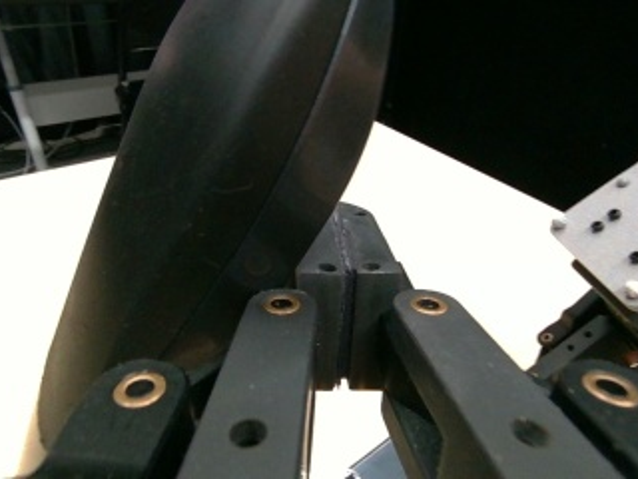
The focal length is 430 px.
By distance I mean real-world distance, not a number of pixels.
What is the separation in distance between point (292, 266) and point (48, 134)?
209.9cm

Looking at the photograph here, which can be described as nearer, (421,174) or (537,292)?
(537,292)

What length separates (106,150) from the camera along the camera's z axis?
6.284 feet

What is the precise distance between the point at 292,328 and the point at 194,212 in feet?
0.086

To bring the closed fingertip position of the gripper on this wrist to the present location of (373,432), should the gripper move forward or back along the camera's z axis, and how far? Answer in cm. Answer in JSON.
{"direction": "forward", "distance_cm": 14.4}

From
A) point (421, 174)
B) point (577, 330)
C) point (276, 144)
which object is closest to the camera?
point (276, 144)

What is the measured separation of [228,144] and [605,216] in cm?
17.2

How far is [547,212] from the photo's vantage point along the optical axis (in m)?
0.479

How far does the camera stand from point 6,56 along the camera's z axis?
1.365 m

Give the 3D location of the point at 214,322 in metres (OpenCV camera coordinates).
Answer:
(-0.020, 0.016, 0.081)

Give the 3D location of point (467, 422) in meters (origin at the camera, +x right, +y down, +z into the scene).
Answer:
(0.018, 0.022, 0.052)

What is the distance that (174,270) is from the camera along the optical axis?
7.7 centimetres

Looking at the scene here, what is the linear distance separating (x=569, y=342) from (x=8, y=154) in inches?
89.61

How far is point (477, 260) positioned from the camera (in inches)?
15.81

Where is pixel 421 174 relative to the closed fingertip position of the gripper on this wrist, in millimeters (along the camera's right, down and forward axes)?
(120, -81, 424)

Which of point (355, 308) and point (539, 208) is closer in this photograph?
point (355, 308)

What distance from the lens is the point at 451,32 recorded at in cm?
109.7

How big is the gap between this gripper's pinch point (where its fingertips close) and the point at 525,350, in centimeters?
26.2

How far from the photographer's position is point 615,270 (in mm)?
169

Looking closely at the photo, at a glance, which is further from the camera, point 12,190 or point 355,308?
point 12,190

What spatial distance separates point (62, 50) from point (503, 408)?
2.094m

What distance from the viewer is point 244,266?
0.079 metres

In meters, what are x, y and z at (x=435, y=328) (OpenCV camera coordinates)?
(0.019, 0.015, 0.072)

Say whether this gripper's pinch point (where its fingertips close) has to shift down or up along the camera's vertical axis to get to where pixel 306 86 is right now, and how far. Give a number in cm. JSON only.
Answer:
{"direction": "up", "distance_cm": 2.8}

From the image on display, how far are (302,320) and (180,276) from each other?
0.024m

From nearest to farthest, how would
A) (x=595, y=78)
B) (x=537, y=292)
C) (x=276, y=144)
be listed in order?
(x=276, y=144) < (x=537, y=292) < (x=595, y=78)

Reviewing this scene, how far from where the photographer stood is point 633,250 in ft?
0.553
